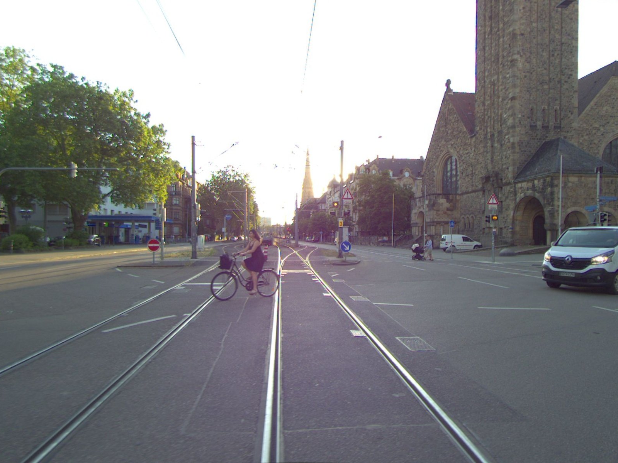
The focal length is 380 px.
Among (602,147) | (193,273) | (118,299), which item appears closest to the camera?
(118,299)

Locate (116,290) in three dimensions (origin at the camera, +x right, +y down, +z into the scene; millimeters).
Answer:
(-5116, 1516, 10006)

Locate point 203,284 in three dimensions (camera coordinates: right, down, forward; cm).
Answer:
(-310, 151, 1106)

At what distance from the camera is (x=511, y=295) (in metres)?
9.77

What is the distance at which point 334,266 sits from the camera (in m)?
17.5

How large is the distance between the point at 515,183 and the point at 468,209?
8867 millimetres

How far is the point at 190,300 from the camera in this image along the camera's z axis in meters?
8.47

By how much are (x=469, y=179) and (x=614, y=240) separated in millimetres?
36645

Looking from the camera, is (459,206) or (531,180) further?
(459,206)

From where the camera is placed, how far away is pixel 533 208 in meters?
39.2

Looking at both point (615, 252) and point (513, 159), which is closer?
point (615, 252)

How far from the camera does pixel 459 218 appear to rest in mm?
48701

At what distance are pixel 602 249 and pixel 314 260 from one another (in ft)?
42.1

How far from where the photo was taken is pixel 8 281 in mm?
13097

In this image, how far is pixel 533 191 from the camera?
35247 millimetres

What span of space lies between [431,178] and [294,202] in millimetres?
20420

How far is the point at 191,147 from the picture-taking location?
78.1ft

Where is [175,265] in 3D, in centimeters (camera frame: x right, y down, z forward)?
(-643, 159, 1825)

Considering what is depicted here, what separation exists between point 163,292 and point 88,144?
35559mm

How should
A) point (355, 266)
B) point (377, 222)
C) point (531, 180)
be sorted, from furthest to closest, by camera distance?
point (377, 222), point (531, 180), point (355, 266)

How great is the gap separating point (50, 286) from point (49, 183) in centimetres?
3858

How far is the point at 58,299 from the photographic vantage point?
28.7 ft
